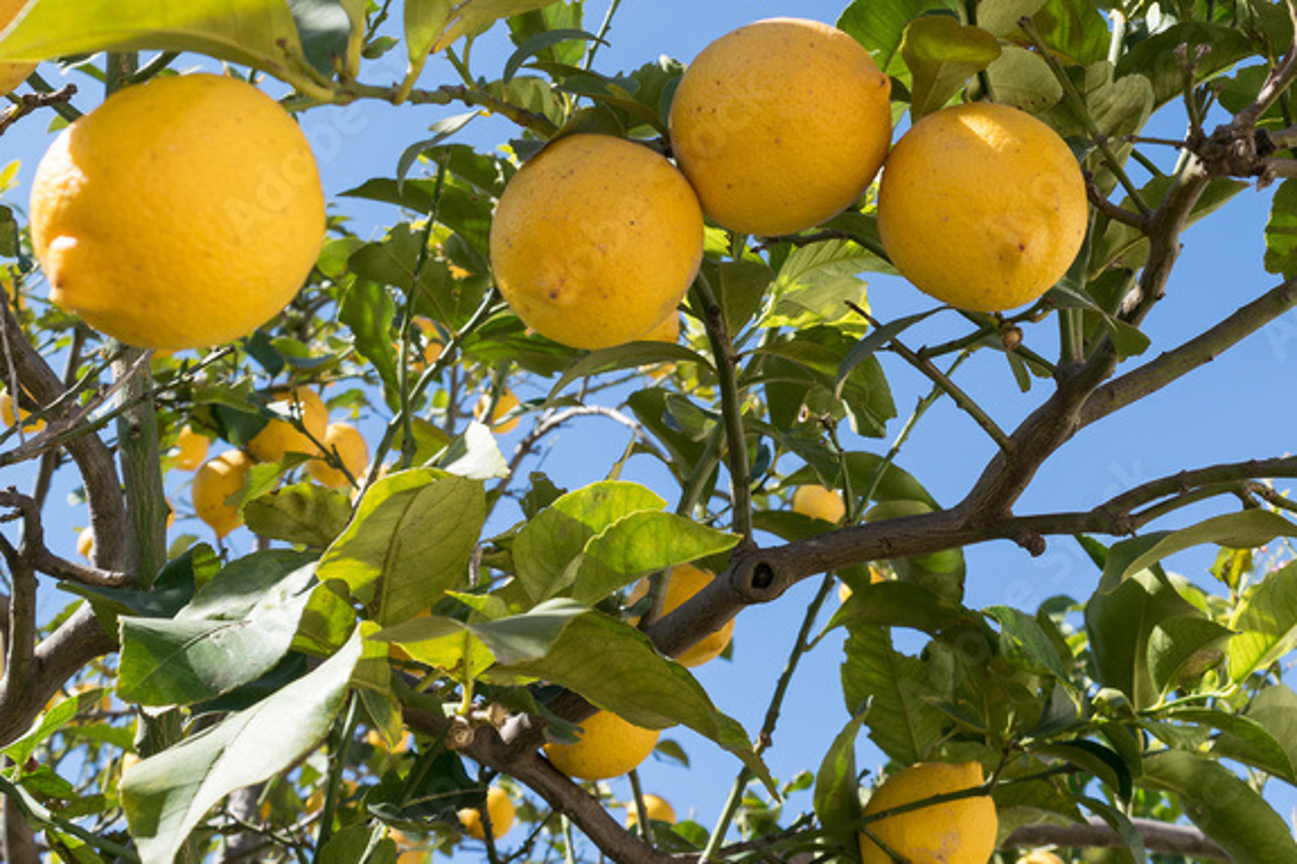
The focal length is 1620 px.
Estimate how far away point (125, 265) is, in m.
0.423
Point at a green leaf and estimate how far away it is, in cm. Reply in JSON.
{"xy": [145, 23], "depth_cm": 36.1}
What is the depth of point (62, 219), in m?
0.428
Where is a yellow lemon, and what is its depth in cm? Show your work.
Location: (179, 213)
Edge pixels: (37, 256), (316, 170)
Apparent size = sqrt((316 - 37)^2 + (256 - 170)^2) = 292 px
Actual size ≈ 7.7 cm
Depth = focal length * actual size / apparent size = 1620 * 7.7 / 292 = 42.7 cm
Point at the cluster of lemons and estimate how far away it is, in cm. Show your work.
Location: (779, 181)
Edge pixels: (495, 217), (1077, 163)
Apparent size = sqrt((1077 - 495)^2 + (217 - 163)^2) = 584 px
Actual size ≈ 18.4 cm
Depth = focal length * actual size / apparent size = 1620 * 18.4 / 584 = 51.0 cm
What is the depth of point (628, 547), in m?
0.482
